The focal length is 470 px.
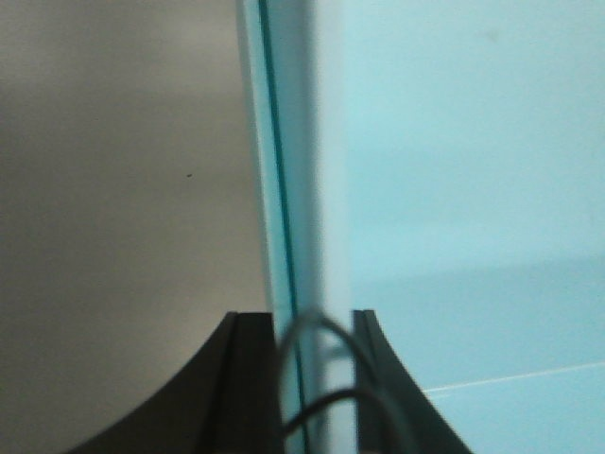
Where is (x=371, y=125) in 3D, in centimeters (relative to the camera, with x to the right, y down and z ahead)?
(3.5, -3.6, 20.9)

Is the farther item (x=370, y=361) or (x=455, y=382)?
(x=455, y=382)

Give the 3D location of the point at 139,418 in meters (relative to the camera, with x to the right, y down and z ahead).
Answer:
(-0.023, 0.031, 0.070)

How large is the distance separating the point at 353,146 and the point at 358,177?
0.049 feet

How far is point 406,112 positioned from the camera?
0.200 meters

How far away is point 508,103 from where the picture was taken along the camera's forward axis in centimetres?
20.4

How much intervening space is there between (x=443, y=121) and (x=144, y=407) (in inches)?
6.45

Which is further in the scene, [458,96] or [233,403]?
[458,96]

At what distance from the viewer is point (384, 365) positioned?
0.280 feet

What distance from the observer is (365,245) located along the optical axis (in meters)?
0.213

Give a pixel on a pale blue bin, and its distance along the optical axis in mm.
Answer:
(301, 142), 84 mm

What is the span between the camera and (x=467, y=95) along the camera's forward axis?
0.662ft

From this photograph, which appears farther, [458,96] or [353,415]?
[458,96]

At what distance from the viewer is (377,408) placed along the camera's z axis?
0.254 feet

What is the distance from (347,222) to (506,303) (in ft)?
0.259

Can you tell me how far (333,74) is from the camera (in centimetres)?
7.6

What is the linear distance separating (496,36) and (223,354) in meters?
0.173

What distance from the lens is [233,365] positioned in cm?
8.6
